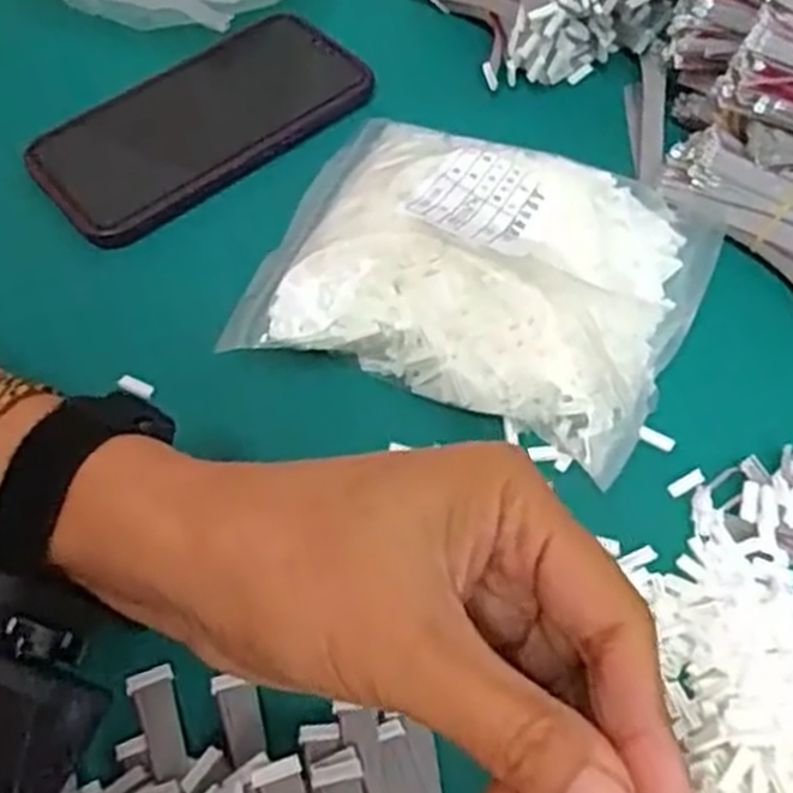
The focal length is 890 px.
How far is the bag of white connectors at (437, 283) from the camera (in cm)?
34.4
